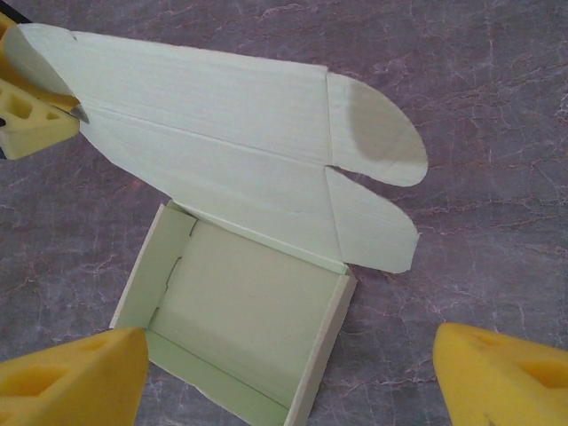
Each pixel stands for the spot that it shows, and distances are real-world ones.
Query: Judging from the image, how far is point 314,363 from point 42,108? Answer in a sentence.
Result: The 3D distance between point 314,363 and point 42,108 comes to 0.203 m.
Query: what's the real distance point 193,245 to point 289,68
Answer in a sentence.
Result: From point 193,245 to point 289,68 it is 0.219 m.
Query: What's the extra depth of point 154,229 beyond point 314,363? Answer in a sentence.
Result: Compared with point 314,363, point 154,229 is farther from the lens by 0.057 m.
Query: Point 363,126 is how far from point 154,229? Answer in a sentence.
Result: Going straight from point 154,229 to point 363,126 covers 0.200 m.
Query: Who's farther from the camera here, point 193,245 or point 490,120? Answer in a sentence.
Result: Ranking point 193,245 and point 490,120 by depth, the farther comes out as point 193,245.
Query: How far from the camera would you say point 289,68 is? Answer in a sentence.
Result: From the look of it, point 289,68 is 0.103 m from the camera.
